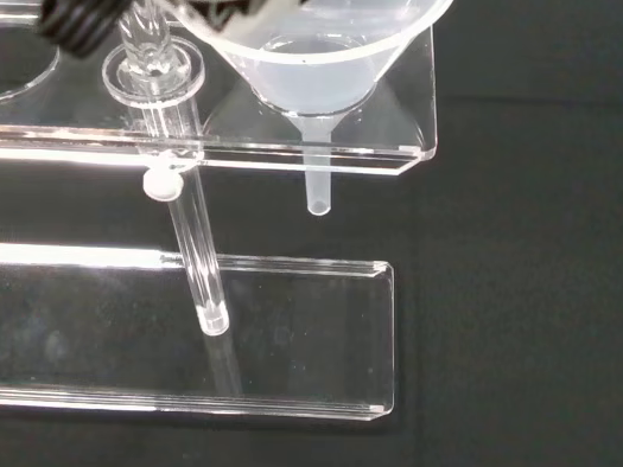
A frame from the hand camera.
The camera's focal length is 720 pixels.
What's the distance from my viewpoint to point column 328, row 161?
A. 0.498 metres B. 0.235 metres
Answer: B.
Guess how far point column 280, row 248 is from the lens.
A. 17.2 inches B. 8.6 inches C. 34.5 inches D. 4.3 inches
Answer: A.
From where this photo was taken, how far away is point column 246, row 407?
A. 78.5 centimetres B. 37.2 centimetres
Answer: B.
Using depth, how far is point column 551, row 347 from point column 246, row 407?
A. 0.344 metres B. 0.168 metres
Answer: B.
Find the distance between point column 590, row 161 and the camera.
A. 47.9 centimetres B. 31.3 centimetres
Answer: A.
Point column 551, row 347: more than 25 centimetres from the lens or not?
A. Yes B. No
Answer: A.
